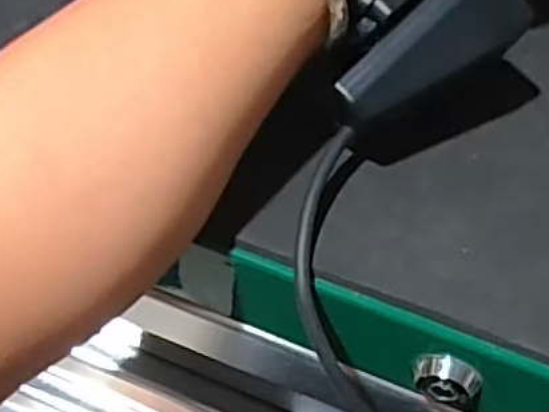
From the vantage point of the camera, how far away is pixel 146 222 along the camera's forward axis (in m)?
0.207

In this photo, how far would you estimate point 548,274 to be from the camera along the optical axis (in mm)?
248

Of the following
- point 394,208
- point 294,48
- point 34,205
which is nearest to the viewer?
point 34,205

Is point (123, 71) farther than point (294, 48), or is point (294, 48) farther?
point (294, 48)

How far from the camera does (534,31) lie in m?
0.321

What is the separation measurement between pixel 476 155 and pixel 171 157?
121mm

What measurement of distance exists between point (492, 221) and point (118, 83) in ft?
0.433

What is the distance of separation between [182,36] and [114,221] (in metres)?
0.055

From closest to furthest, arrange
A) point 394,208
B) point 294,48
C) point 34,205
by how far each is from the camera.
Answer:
point 34,205, point 294,48, point 394,208

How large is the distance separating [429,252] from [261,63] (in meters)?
0.081

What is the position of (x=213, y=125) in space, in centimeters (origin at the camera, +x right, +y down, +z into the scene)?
(-1.7, -2.3, 21.4)

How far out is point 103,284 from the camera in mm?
206

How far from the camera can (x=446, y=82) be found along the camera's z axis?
0.827 feet

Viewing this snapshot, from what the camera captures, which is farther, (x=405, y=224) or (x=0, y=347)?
(x=405, y=224)

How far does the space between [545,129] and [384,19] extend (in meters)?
0.083

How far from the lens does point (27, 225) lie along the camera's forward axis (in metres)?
0.189

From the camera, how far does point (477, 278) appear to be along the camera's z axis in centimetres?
24.2

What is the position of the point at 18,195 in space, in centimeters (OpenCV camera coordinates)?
(-6.5, -0.3, 18.8)

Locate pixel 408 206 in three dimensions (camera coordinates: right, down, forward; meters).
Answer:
(0.044, 0.000, 0.256)

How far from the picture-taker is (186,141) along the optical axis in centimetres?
20.9

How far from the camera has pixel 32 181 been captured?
0.624 feet

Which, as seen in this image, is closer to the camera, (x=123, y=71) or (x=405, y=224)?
(x=123, y=71)
